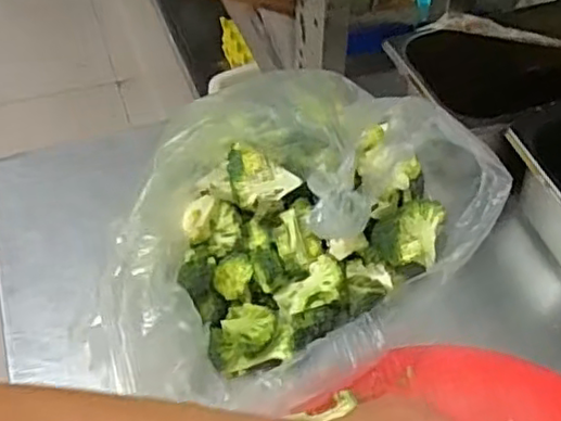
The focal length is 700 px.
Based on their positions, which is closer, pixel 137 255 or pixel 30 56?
pixel 137 255

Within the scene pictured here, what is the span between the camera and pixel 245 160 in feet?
2.020

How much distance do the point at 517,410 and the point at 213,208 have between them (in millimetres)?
304

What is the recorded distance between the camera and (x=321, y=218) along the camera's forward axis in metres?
0.560

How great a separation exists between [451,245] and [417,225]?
6.0 centimetres

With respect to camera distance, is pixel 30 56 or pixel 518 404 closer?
pixel 518 404

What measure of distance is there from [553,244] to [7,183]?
0.547m

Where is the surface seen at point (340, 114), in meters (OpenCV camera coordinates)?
(0.057, -0.091, 0.654)

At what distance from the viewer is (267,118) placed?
61.6 cm

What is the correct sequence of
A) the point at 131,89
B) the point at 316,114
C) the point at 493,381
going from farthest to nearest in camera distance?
the point at 131,89 → the point at 316,114 → the point at 493,381

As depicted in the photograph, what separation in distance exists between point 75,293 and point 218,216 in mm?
158

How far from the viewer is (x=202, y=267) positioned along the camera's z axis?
1.949ft

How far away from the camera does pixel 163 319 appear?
0.499 meters

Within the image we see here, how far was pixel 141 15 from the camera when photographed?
1.886 m

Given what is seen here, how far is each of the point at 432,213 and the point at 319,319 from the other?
14.4cm

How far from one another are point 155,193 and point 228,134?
8.2 cm

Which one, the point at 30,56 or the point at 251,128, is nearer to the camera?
the point at 251,128

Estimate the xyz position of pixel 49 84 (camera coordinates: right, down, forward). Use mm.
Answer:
(-577, -321, 1820)

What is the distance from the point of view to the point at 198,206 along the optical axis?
618mm

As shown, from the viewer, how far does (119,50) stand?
6.078ft

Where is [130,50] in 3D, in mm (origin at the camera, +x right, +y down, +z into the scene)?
(-384, -416, 1841)

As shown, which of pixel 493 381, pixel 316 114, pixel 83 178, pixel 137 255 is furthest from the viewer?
pixel 83 178

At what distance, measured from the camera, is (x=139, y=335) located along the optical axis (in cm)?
49.3
